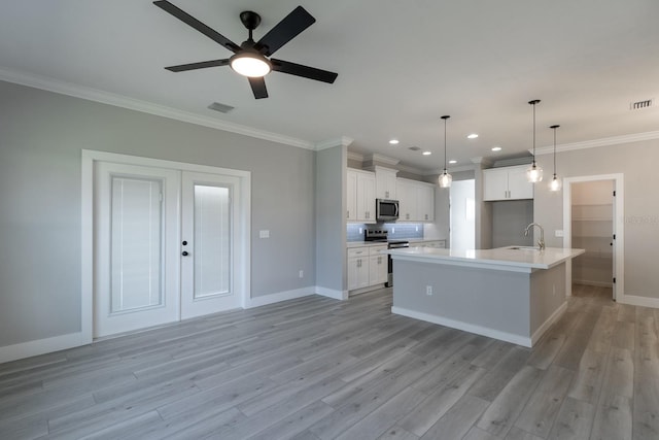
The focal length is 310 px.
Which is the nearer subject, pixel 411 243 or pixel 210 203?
pixel 210 203

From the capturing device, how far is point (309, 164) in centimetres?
569

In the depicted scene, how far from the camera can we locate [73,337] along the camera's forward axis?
336 cm

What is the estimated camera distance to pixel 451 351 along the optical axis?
325 centimetres

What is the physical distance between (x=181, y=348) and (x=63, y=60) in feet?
9.83

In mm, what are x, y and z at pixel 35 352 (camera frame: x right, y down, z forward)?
(-3000, 1356, 3150)

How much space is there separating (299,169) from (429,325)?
3.29m

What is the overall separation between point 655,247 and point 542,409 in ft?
14.8

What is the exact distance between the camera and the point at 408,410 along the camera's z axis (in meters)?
2.24

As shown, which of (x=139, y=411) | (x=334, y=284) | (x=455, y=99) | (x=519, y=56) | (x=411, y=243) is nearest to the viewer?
(x=139, y=411)

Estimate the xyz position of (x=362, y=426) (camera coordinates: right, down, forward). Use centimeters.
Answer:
(22, 138, 207)

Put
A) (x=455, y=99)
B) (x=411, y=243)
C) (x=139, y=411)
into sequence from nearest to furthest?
(x=139, y=411) < (x=455, y=99) < (x=411, y=243)

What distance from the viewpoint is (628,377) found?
2691mm

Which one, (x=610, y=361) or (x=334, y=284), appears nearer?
(x=610, y=361)

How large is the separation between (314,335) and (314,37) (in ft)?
10.1

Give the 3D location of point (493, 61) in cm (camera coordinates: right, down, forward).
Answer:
(146, -141, 275)

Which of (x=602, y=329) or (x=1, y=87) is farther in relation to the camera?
(x=602, y=329)

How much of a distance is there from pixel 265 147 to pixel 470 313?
385 centimetres

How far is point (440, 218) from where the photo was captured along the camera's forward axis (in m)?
7.99

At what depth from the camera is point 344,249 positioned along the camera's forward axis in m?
5.38

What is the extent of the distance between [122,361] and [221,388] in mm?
1267

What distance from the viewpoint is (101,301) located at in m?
3.57

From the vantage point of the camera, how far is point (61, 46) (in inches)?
102
